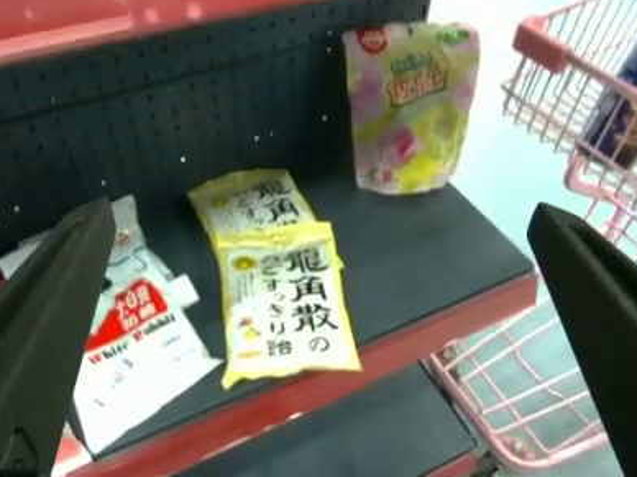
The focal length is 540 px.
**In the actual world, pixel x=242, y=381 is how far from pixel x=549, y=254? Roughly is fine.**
Straight line: 42 centimeters.

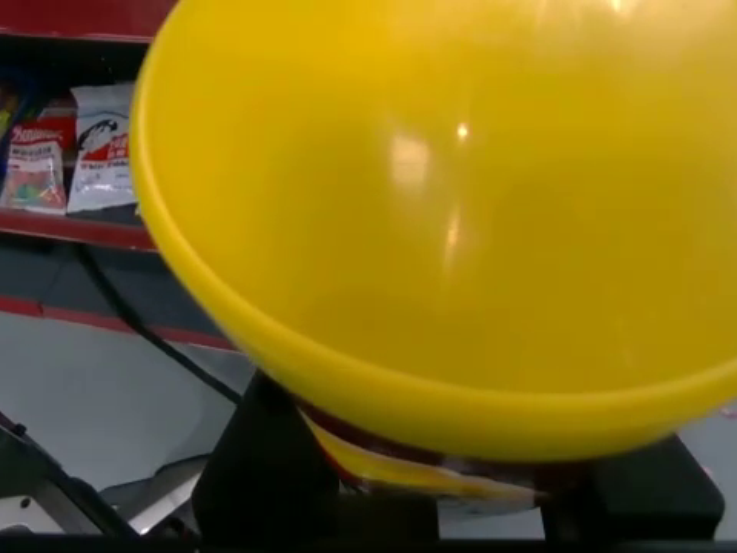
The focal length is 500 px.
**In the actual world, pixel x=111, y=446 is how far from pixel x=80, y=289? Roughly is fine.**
Straight line: 39 centimeters.

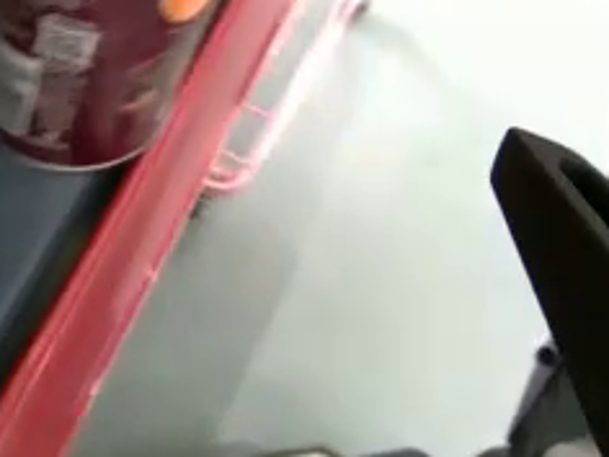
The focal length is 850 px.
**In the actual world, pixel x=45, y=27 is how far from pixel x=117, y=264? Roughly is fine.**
Straight line: 8 centimeters.

